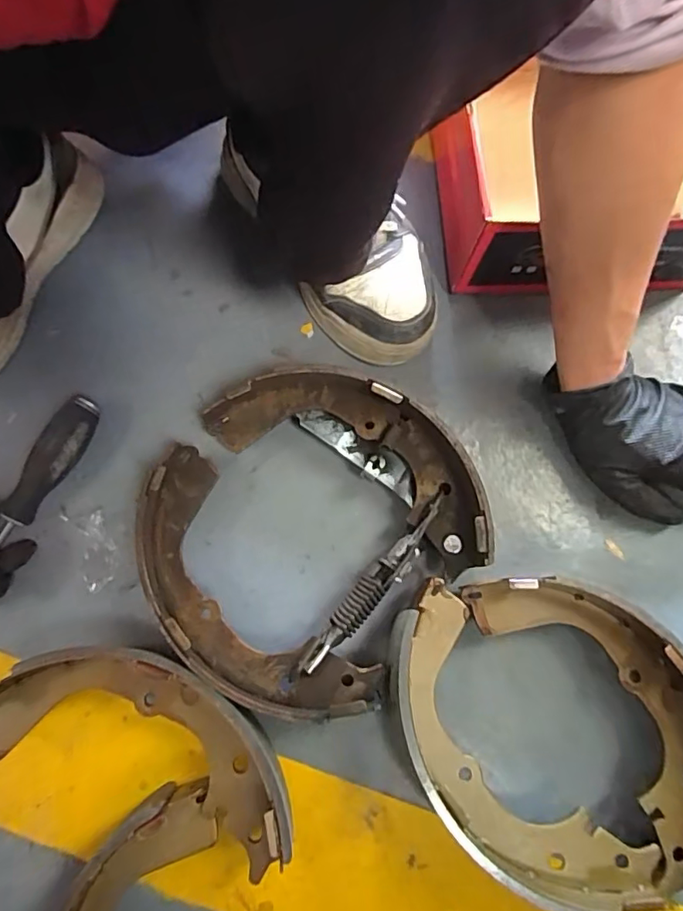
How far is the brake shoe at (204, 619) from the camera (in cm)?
39.7
